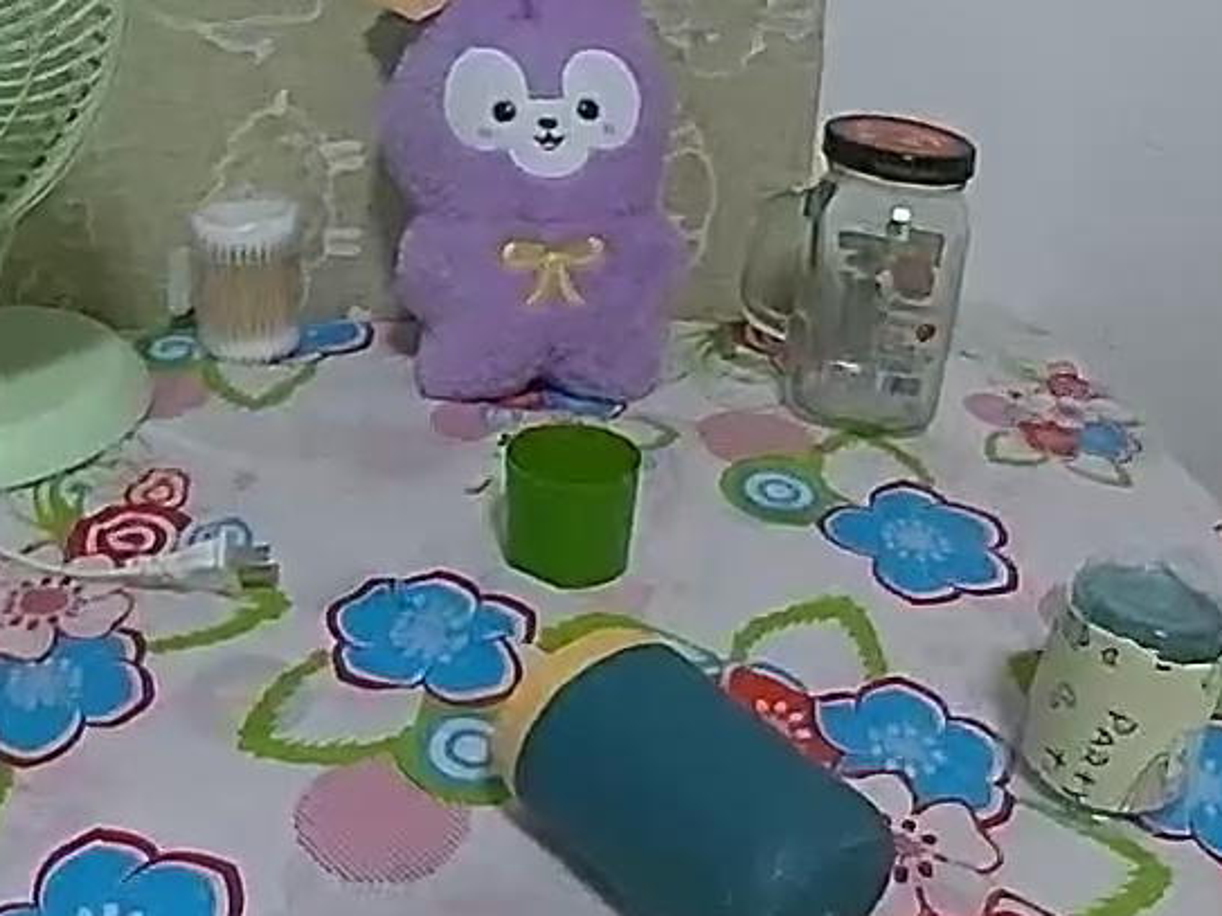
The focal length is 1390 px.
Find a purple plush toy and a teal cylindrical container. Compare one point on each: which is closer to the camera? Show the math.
Purple plush toy: at (518, 124), depth ≈ 61.9 cm
Teal cylindrical container: at (743, 856), depth ≈ 35.0 cm
Compare the depths: 35.0 < 61.9
Closer: teal cylindrical container
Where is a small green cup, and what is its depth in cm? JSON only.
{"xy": [568, 480], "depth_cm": 55.7}
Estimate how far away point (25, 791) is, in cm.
43.2
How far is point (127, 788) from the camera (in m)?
0.43
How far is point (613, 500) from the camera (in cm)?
51.9
